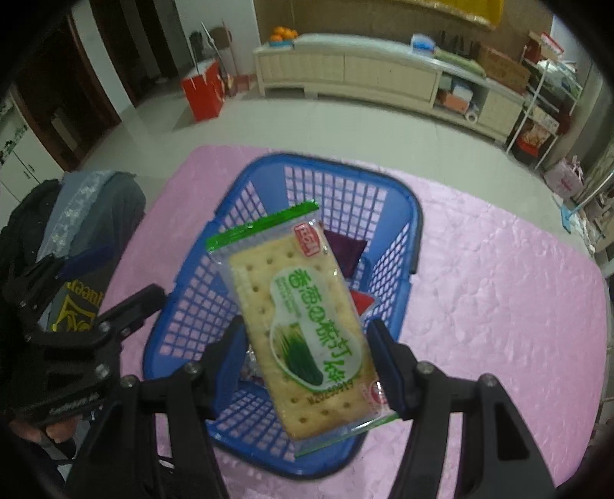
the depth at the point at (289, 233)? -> 12.8 cm
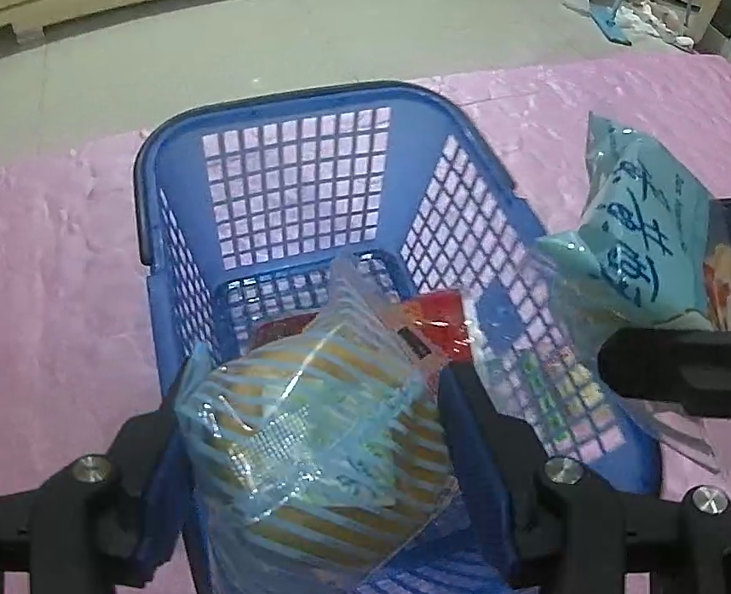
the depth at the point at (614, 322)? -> 10.5 cm
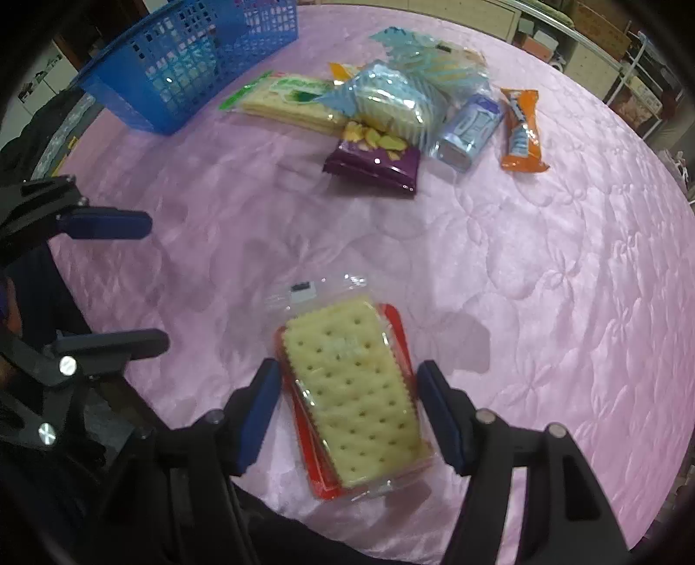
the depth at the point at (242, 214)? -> 13.5 cm
